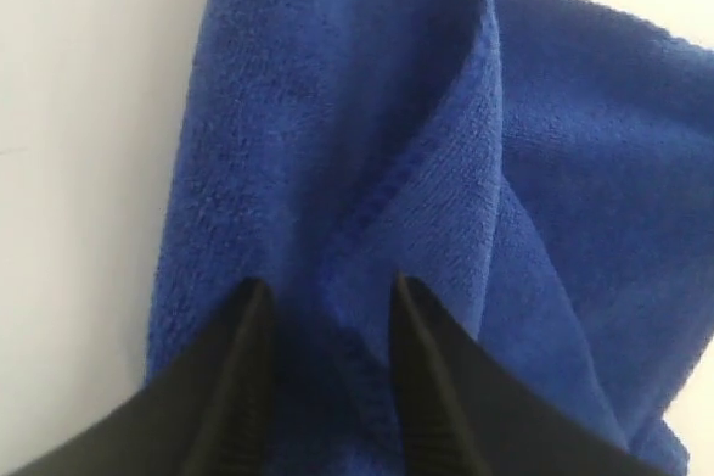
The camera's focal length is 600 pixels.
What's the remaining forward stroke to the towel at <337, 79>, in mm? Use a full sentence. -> Ignoring sideways offset, the towel at <337, 79> is ahead of the fingertips along the approach axis by 27 mm.
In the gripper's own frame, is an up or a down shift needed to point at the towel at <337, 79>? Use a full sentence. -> In the gripper's own frame, the vertical direction toward the towel at <337, 79> is up.
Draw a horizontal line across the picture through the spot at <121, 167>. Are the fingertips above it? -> No.
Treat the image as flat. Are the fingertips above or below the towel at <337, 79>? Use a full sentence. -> The fingertips appear below the towel at <337, 79> in the image.
